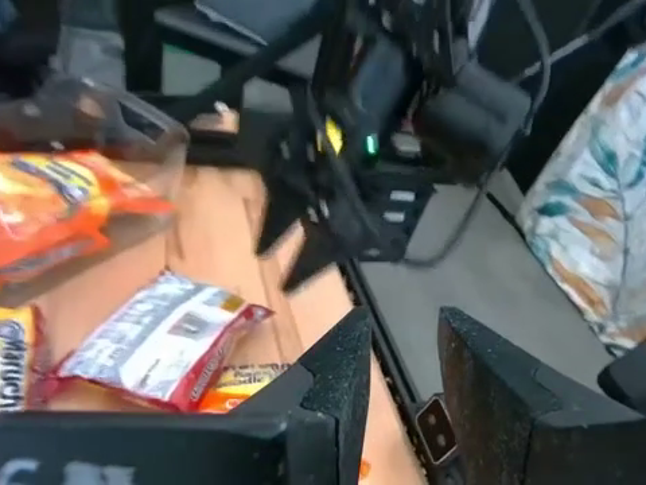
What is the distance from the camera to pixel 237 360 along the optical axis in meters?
0.399

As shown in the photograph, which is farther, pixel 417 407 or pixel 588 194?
pixel 588 194

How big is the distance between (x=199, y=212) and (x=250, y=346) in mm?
205

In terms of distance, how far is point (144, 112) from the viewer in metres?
0.495

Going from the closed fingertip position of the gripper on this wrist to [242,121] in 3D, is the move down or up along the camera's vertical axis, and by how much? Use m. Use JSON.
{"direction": "up", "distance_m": 0.105}

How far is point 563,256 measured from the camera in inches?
84.77

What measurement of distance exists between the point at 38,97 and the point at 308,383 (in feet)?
1.884

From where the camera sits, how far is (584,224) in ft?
6.889

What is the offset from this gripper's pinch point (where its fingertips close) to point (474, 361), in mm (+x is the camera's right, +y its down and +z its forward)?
(7, 1, -33)

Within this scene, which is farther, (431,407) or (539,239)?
(539,239)

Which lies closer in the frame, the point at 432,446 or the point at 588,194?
the point at 432,446

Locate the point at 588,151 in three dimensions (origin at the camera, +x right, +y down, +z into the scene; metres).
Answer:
(1.341, -0.460, 2.081)

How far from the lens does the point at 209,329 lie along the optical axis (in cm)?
36.2

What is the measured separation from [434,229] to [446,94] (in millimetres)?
1970

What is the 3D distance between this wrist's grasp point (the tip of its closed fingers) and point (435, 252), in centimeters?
202.4

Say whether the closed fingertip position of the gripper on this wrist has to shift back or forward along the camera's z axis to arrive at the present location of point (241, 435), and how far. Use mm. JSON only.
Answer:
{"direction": "back", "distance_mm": 72}

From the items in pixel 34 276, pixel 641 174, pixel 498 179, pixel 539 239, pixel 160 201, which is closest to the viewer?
pixel 34 276

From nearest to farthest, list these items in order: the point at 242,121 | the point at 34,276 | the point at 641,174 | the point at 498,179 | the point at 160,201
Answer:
the point at 242,121 < the point at 34,276 < the point at 160,201 < the point at 641,174 < the point at 498,179

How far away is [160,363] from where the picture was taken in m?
0.332

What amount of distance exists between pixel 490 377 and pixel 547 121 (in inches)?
117.41

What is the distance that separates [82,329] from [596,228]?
90.66 inches

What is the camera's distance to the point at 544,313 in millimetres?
1923

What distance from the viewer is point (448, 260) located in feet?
6.716

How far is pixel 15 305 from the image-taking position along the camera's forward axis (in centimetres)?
38.6

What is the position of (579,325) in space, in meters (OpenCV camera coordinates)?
(1.193, 0.386, 1.918)

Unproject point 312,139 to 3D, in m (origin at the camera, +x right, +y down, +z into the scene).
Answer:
(-0.007, -0.073, 0.311)

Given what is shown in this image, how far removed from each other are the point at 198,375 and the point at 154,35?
0.787 meters
